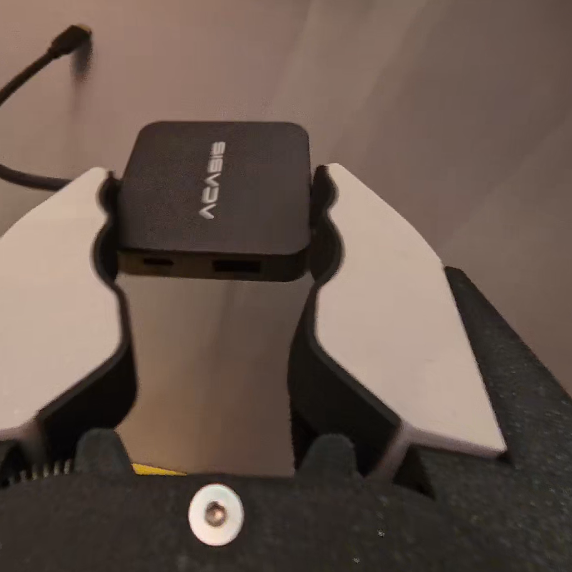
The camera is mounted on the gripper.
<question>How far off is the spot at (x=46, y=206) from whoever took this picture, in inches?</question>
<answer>3.8 inches.</answer>
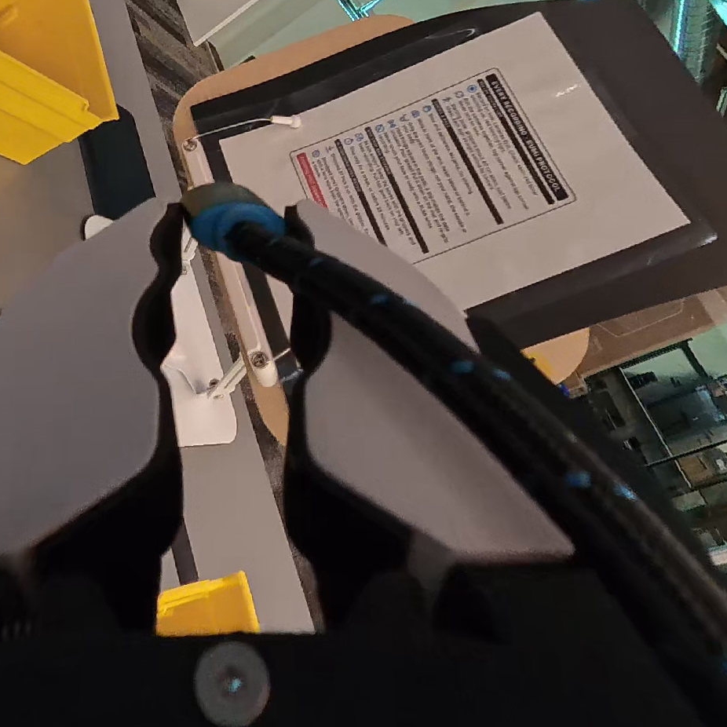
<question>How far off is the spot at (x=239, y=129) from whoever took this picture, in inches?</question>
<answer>19.6 inches.</answer>
